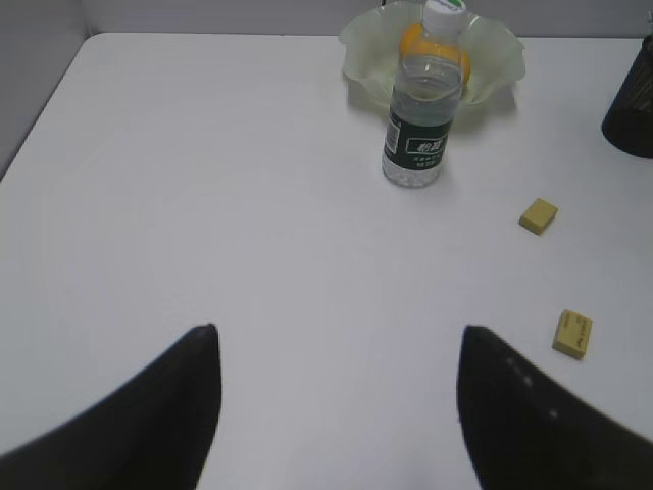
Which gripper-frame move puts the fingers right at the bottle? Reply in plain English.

The hand-frame displacement from the fingertips to the bottle is 3.2 in to the right, 1.0 in up and 13.2 in forward.

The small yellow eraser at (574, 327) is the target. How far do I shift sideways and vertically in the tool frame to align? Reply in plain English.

The in-plane displacement from the gripper axis to the small yellow eraser at (574, 327) amounts to 7.3 in to the right and 5.4 in down.

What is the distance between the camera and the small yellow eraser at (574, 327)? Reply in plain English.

Along the camera's viewing axis, the small yellow eraser at (574, 327) is 15.2 in out.

